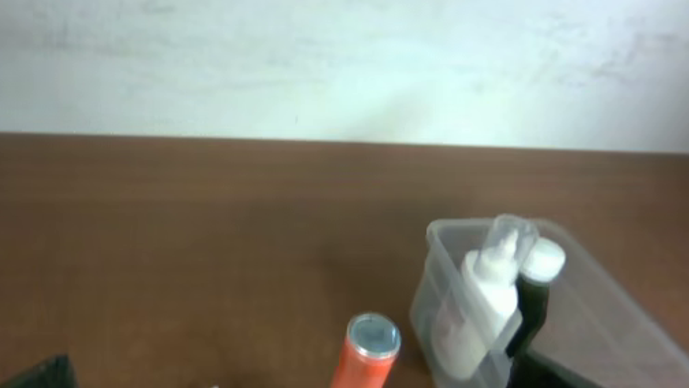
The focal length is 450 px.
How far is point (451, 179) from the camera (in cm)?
62.5
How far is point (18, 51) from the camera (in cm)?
53.0
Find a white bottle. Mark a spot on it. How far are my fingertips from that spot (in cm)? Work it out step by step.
Where the fingertips would meet: pixel (291, 376), depth ~ 9.5 cm
White bottle: pixel (479, 319), depth ~ 30.3 cm
Forward = object depth - fingertip depth = 30.3 - 9.5 = 20.8 cm
Right of the fingertips ~ 12.6 cm
Down from the fingertips ~ 3.4 cm
Total distance = sqrt(forward**2 + right**2 + down**2) = sqrt(20.8**2 + 12.6**2 + 3.4**2) = 24.6 cm
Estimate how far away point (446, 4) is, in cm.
57.1
